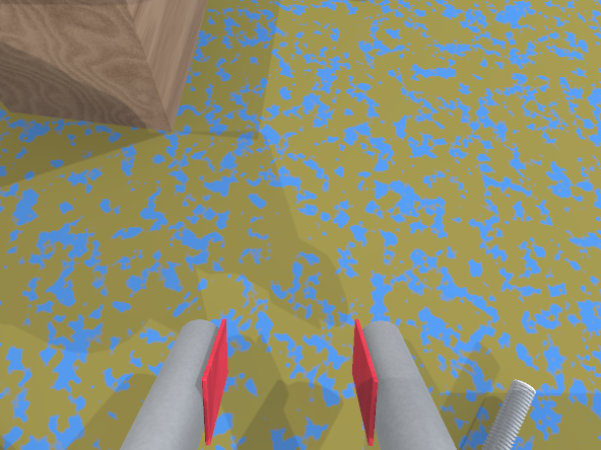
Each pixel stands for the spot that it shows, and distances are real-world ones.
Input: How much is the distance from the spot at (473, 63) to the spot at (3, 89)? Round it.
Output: 17 centimeters
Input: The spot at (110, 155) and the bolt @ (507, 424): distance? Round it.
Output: 14 centimeters
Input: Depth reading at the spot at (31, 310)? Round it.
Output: 11 centimeters
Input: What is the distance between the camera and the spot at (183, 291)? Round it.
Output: 12 centimeters
